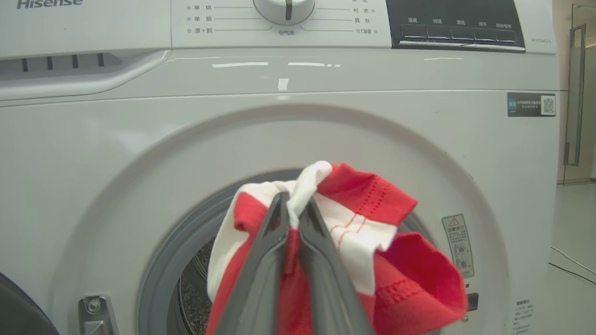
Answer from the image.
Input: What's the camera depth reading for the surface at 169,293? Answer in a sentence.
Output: Its depth is about 212mm.
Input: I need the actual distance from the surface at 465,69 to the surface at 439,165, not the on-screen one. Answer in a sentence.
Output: I get 87mm.
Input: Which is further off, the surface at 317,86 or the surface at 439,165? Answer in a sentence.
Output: I'd go with the surface at 439,165.
